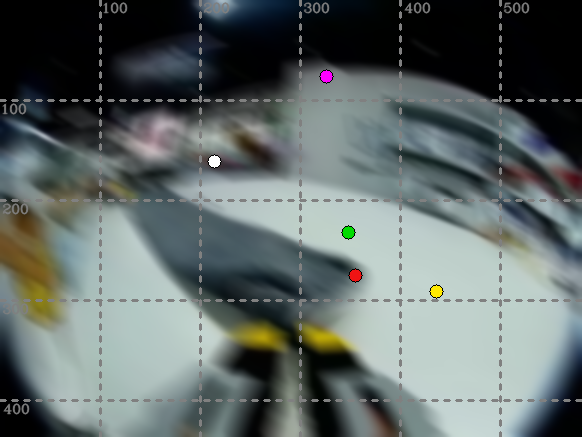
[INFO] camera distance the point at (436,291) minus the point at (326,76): -1.971 metres.
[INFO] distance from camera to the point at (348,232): 0.427 metres.
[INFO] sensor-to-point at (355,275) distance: 0.200 metres.
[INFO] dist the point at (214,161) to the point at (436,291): 2.768 metres.
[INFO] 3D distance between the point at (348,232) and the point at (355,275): 0.240 metres.
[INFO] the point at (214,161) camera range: 2.396 metres.
